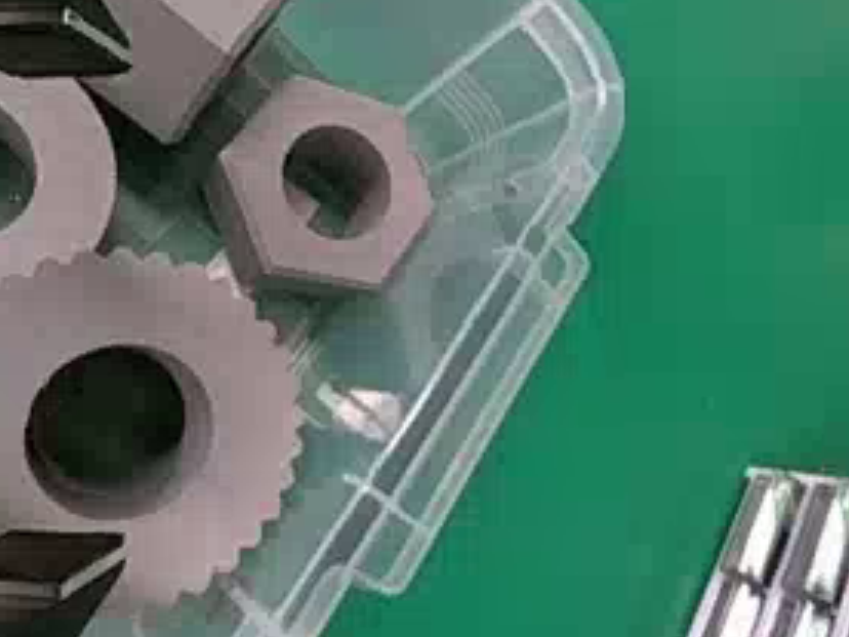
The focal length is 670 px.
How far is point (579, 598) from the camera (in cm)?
39.7
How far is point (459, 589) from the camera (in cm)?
36.0
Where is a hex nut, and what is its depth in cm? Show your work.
Location: (318, 127)
Edge pixels: (237, 137), (403, 253)
Apparent size = √((403 − 237)² + (253 − 137)²) = 203 px
Real size ≈ 8.3 cm
Distance = focal length × real size / apparent size = 670 × 8.3 / 203 = 27.4 cm
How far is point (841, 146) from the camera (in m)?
0.584
